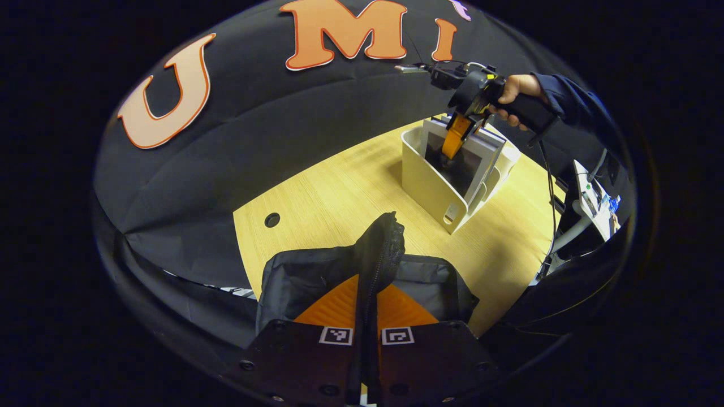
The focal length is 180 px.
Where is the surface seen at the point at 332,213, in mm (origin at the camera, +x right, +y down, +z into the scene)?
(-81, 23, 515)

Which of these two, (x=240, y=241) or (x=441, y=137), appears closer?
(x=441, y=137)

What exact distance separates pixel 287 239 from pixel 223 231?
0.352m

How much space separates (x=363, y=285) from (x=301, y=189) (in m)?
0.531

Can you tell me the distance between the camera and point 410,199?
1.690 ft

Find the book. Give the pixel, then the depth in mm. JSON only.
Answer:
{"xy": [461, 163], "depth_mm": 312}

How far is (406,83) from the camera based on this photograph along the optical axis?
500 mm

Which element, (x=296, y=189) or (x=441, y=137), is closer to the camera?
(x=441, y=137)

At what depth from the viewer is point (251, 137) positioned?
1.283 ft

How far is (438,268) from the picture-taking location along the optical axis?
0.341m

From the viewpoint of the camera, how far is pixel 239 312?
552 millimetres

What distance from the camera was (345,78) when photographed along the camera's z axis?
0.384 metres

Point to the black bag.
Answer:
(317,271)

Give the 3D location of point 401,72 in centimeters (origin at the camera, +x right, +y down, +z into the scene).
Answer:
(13.9, -52.0, 44.2)

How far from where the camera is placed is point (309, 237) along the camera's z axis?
478 millimetres

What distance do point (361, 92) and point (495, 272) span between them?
27.75 inches

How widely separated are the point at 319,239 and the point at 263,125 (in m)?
0.383

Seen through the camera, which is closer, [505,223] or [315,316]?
[315,316]

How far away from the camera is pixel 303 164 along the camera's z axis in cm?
60.0
